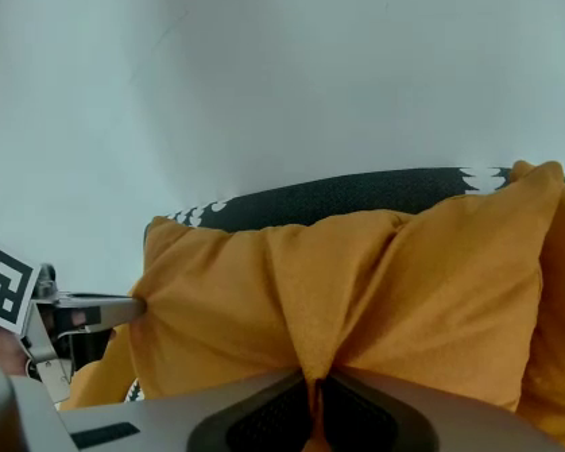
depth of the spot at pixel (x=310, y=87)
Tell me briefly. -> About 20.0 cm.
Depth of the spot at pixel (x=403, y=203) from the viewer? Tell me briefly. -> Somewhere near 17.4 cm.
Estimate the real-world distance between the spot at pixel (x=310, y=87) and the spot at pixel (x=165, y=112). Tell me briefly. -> They're about 26.0 cm apart.
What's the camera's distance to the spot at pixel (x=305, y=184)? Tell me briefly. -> Estimated at 26.2 cm.
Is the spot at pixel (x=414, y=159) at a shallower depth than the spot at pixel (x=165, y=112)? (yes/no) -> yes
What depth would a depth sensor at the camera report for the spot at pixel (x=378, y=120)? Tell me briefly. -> Close to 18.4 cm.
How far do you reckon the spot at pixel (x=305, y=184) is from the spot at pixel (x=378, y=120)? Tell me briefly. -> That's roughly 11.5 cm.
